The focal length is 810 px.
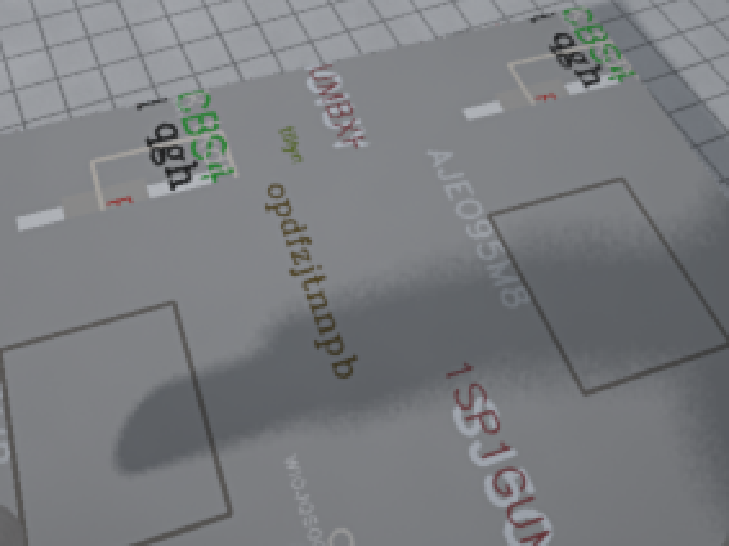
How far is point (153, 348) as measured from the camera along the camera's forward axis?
0.16 meters

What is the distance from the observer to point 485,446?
16.3cm

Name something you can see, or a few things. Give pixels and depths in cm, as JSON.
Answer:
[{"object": "box", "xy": [338, 433], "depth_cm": 16.0}]

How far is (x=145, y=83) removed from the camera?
224 millimetres

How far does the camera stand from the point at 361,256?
0.580 feet

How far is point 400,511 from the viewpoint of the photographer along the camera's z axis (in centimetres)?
15.6

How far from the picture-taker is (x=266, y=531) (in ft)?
0.49

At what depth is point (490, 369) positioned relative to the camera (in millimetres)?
170
